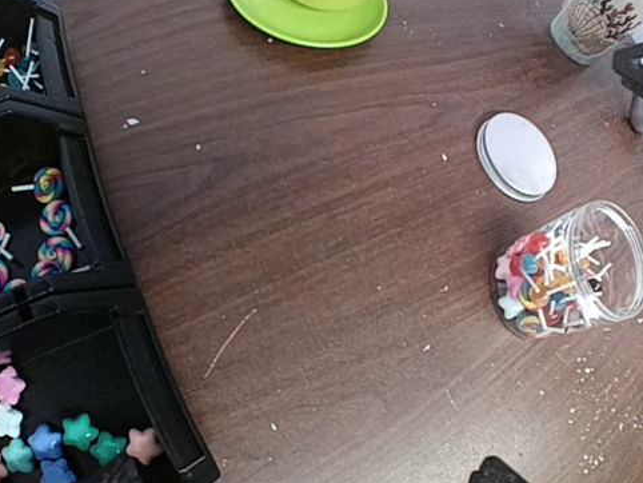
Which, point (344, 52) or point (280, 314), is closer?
point (280, 314)

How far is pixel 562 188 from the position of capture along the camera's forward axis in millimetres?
398

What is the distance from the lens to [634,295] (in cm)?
27.6

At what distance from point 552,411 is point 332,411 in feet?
0.63

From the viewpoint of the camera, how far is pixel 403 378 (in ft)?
0.99

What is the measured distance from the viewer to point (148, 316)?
9.58 inches

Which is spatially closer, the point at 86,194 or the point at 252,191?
the point at 86,194

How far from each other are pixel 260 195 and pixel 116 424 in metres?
0.18

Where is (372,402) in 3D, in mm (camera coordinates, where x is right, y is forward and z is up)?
(35, 290, -109)

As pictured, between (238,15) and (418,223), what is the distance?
0.782 feet

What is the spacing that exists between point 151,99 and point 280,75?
4.17 inches

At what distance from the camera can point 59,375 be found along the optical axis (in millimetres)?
239

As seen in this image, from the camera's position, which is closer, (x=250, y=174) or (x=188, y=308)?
(x=188, y=308)

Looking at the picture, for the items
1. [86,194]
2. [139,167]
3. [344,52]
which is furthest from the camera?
[344,52]

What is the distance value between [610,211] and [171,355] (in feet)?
1.01

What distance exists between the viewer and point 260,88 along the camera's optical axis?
34.1 centimetres

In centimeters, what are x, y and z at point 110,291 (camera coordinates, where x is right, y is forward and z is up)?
(-11.5, 22.5, -2.7)

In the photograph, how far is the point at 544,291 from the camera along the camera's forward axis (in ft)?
0.94

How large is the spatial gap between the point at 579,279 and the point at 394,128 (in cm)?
19.0

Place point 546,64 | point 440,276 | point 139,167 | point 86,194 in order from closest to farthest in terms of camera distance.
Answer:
1. point 86,194
2. point 139,167
3. point 440,276
4. point 546,64

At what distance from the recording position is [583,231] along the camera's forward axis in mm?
270

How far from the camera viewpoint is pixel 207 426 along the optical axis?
25.9 centimetres

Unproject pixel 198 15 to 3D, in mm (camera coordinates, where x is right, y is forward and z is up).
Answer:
(-106, 350, 199)
